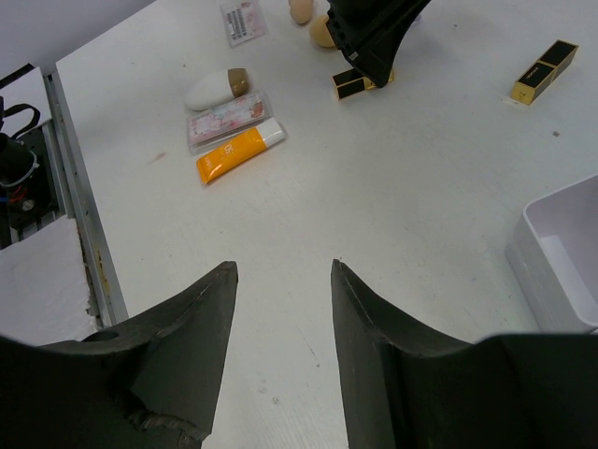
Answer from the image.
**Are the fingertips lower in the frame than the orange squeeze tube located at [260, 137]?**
Yes.

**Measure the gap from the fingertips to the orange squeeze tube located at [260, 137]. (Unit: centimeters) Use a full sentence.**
The straight-line distance between the gripper tips and the orange squeeze tube located at [260, 137] is 32.8 centimeters.

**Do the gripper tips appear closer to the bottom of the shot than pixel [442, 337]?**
No.

